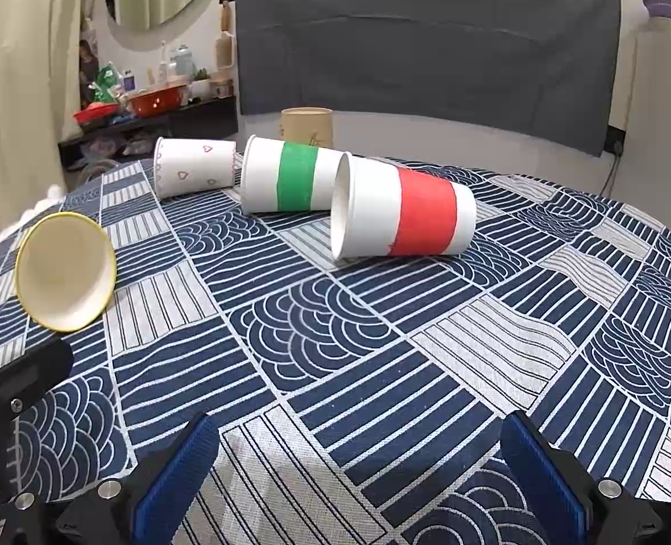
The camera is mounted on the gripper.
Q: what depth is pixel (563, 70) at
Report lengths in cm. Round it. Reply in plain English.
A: Pixel (563, 70) lies at roughly 71cm from the camera.
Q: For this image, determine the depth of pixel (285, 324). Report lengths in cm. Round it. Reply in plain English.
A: Pixel (285, 324) sits 19cm from the camera.
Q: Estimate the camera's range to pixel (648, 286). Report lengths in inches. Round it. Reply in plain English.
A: The depth of pixel (648, 286) is 9in.
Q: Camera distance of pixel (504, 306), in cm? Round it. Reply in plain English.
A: The camera is separated from pixel (504, 306) by 20cm.
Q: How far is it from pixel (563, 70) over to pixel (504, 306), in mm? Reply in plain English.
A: Pixel (563, 70) and pixel (504, 306) are 953mm apart.
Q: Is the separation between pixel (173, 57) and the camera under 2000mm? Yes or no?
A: Yes
